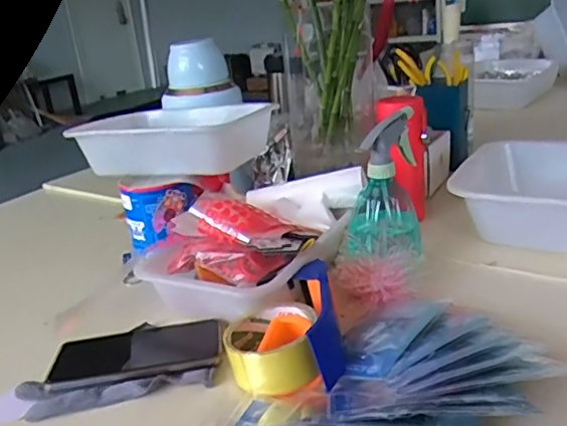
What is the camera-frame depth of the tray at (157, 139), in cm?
74.6
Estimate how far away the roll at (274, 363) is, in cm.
52.4
